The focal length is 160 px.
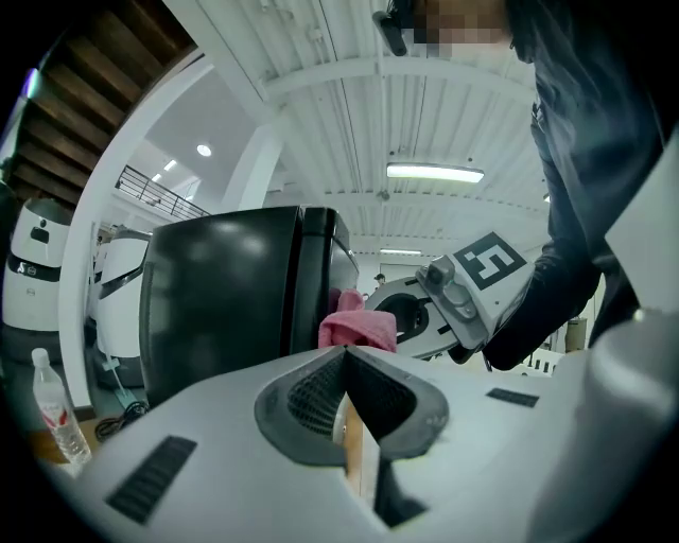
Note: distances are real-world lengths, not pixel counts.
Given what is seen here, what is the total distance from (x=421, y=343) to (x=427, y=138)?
7.542 ft

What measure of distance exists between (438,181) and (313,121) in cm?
202.3

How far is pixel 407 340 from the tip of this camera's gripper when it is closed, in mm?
62

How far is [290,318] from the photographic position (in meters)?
0.142

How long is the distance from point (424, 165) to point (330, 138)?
119.1cm

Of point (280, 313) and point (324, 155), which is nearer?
point (280, 313)

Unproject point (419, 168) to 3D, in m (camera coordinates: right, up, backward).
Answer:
(0.891, 1.170, -1.574)

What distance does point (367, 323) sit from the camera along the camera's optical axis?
4.94 inches

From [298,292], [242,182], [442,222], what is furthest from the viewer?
[442,222]

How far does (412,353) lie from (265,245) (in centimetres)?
17.5

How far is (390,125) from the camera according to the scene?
55.17 inches

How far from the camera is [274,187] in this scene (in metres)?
5.804

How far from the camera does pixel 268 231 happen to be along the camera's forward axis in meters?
0.157

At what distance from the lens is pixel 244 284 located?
152 mm

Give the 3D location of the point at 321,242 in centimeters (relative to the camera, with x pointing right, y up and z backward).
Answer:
(-2.0, 2.6, -15.3)

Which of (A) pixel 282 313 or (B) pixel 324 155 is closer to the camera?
(A) pixel 282 313

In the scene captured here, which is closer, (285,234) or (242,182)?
(285,234)

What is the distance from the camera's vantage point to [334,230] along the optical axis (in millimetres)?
162

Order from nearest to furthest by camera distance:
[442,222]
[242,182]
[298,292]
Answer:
1. [298,292]
2. [242,182]
3. [442,222]

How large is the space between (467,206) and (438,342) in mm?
3340

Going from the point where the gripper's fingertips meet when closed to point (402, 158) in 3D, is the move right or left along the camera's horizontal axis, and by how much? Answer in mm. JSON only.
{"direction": "right", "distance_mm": 805}

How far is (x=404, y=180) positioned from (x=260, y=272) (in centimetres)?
276.4

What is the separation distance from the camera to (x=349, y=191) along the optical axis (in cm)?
273.5

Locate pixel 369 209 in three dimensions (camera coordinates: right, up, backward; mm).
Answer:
(572, 1258, -3248)

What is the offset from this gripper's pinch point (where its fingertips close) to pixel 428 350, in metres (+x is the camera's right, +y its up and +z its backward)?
(0.069, -0.020, -0.015)

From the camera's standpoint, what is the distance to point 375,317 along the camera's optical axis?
0.131 m
